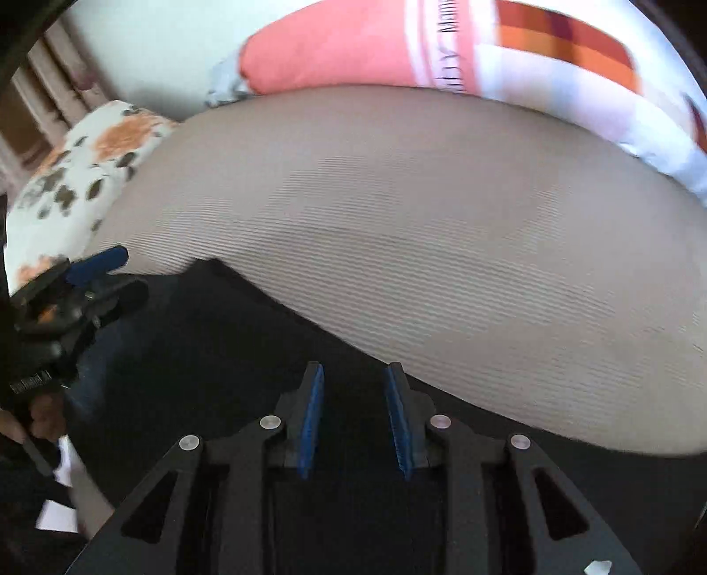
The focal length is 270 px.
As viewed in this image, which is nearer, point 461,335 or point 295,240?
point 461,335

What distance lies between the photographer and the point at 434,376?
135 mm

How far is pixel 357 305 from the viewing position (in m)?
0.162

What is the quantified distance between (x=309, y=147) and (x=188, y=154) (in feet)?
0.806

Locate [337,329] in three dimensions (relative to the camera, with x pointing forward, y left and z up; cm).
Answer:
(15.8, 0.8, -1.6)

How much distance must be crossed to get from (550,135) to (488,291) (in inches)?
8.69

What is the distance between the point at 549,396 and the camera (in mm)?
114

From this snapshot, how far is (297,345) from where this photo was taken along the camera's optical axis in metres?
0.154

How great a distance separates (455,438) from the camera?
0.228 ft

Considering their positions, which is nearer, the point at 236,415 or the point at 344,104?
the point at 236,415

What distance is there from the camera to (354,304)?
0.533 ft

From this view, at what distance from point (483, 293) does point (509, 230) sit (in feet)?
0.181

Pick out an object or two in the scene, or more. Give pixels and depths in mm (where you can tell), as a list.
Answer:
- floral pillow (84,168)
- pants (230,345): 160 mm

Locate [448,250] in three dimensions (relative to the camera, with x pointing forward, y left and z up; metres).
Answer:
(0.164, -0.061, 0.032)

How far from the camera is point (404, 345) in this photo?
0.146m

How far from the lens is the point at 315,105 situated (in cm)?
28.8

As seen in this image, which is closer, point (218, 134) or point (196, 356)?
point (196, 356)

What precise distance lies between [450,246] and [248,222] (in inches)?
6.43
